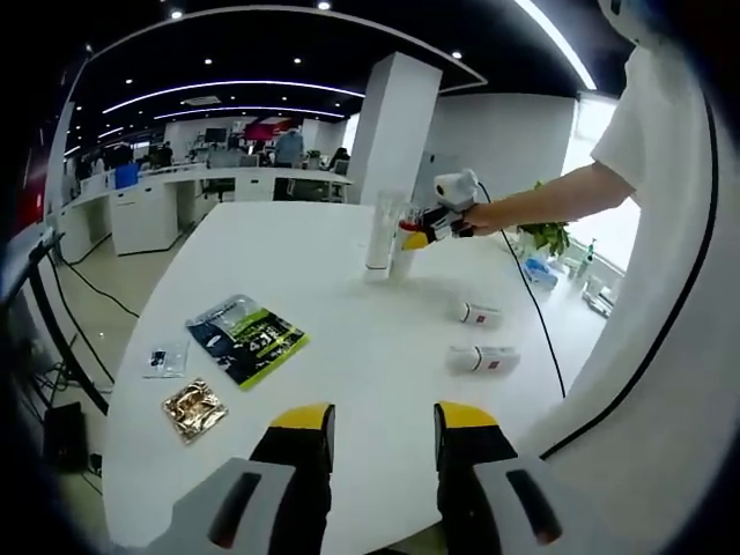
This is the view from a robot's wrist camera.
I'd like the distance from the camera to pixel 433,167. Use m.
Answer: 3.35 m or so.
What's the depth to pixel 320,308? Use m.
Answer: Estimated at 0.37 m.
Is pixel 217,250 nearer the camera than pixel 416,101 is? Yes or no?
Answer: yes
